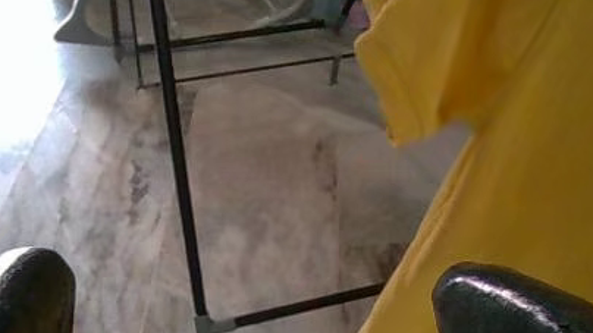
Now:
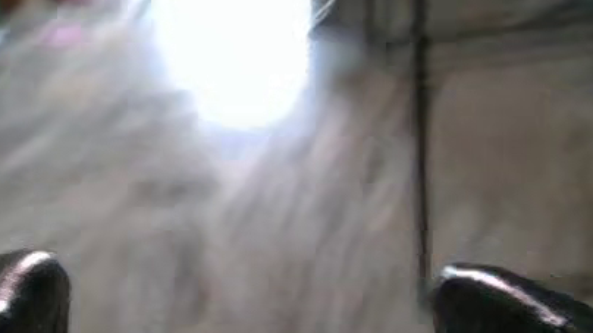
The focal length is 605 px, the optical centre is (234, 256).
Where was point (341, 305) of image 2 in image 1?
out of view
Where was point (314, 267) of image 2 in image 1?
[87, 309]
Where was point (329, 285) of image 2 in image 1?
[105, 327]
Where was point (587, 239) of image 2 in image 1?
[340, 249]
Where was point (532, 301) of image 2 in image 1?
on the gripper
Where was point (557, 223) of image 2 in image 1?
[313, 236]
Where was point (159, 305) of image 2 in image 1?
out of view
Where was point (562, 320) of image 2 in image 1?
on the gripper
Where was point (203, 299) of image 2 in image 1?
out of view
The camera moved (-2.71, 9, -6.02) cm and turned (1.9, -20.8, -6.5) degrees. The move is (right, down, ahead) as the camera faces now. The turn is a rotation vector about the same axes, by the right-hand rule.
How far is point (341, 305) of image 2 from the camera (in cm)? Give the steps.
Match in image 1: out of view, so can't triangulate
Depth by eye ≈ 97.9 cm
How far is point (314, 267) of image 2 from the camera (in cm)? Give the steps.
Match in image 1: (87, 309)
Lens distortion: small
Corrected for the turn = (87, 309) rotated by (-1.9, 20.8, 6.5) degrees = (303, 324)
Disparity in y = 324 - 267 = 57 px
Pixels from centre = 324 - 256 = 68 px
Depth = (focal length · move down - pixels from centre · move ahead) / disparity = (605 · 9 - 68 · (-6.02)) / 57 = (5445 - (-409.36)) / 57 = 5854.36 / 57 = 102.7 cm
